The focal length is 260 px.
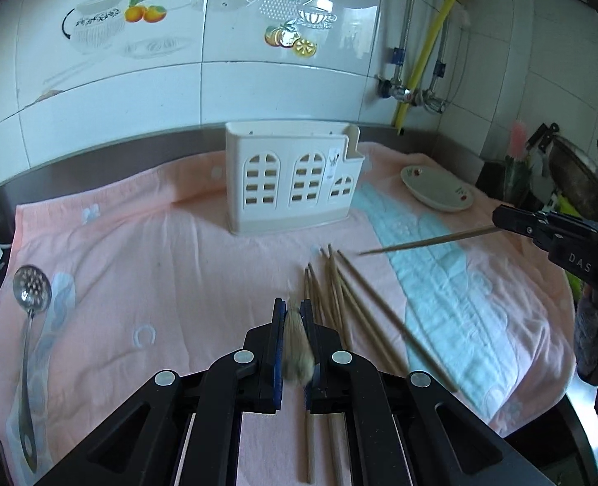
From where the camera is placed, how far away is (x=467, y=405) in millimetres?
187

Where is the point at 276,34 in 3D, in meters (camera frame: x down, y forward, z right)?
(-0.343, 0.313, -0.035)

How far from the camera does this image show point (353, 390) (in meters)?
0.058

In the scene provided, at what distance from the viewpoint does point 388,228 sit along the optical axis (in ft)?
1.342

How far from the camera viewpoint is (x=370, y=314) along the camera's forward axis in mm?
268

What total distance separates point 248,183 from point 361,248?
0.181m

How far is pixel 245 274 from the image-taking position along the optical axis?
0.293m

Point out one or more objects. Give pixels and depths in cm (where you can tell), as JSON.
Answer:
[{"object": "pink towel", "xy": [167, 264], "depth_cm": 28.3}, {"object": "cream utensil holder", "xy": [291, 181], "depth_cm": 31.6}, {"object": "slotted metal spoon", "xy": [30, 306]}, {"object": "wooden chopstick", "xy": [296, 348]}]

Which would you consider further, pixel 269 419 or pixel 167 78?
pixel 167 78

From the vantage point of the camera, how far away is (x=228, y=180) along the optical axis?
0.309 m

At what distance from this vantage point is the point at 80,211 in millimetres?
298

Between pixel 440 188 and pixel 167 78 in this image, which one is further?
pixel 440 188

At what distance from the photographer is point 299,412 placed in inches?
7.23

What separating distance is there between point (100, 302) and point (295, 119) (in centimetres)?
43.4

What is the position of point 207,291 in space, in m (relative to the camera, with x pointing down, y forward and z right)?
(0.054, 0.266, -0.101)

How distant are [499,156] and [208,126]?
31.12 inches

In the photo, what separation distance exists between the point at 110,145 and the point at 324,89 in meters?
0.390

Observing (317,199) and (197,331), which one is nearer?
(197,331)
